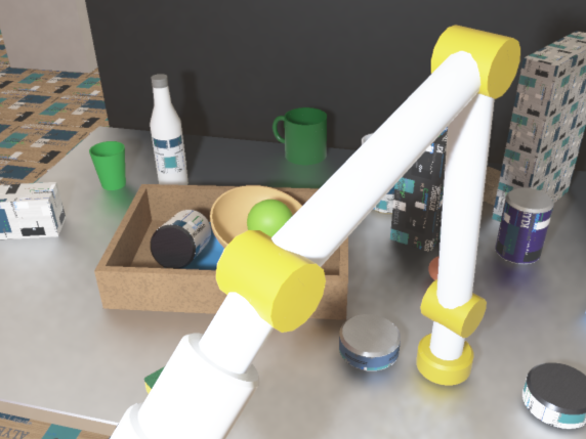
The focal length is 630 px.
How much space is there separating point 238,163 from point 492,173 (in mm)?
527

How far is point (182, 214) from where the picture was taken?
1037mm

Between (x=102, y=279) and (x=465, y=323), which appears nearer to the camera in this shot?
(x=465, y=323)

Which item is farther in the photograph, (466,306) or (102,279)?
(102,279)

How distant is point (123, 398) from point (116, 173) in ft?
1.843

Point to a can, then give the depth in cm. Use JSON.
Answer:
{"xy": [524, 225], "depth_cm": 102.0}

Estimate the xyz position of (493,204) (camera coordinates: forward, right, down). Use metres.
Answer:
(1.218, 0.383, -0.029)

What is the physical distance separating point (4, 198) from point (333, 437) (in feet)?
2.378

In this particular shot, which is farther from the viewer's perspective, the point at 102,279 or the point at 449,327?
the point at 102,279

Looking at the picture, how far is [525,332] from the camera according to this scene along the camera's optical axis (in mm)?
931

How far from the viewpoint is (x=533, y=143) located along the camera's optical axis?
41.75 inches

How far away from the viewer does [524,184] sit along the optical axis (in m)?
1.104

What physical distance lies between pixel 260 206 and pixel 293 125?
359mm

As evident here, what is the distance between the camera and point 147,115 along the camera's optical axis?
1.575 m

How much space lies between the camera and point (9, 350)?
0.908m

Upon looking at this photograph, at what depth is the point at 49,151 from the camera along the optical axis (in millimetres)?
2759

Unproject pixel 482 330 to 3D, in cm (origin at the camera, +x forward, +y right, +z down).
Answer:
(93.5, 27.8, 16.3)

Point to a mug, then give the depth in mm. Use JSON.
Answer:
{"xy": [303, 137], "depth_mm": 1330}

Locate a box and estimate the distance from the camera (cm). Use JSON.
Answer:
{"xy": [550, 116], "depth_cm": 103.6}

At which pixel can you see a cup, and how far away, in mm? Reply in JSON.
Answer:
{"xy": [110, 165], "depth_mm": 1248}

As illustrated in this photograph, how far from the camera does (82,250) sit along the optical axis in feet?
3.655
